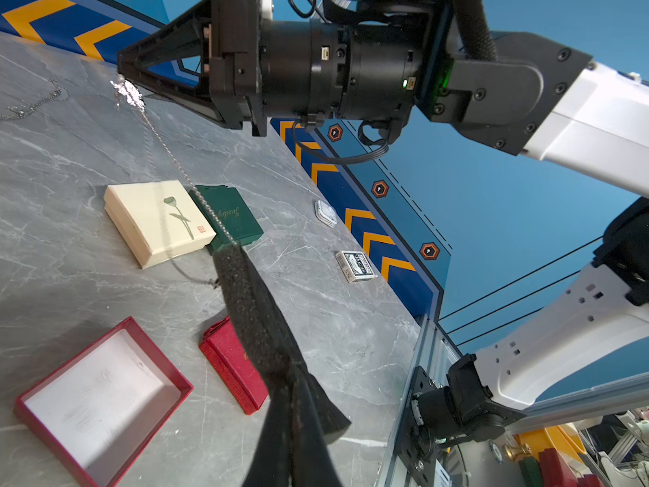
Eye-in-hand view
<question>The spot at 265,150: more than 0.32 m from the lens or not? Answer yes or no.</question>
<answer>yes</answer>
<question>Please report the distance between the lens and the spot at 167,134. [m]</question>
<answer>0.426</answer>
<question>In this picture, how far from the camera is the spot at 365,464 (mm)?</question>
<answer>360</answer>
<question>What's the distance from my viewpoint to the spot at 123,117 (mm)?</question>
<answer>376</answer>
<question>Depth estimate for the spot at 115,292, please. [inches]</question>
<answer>9.7</answer>
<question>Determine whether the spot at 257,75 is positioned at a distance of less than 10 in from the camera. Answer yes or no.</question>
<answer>yes</answer>
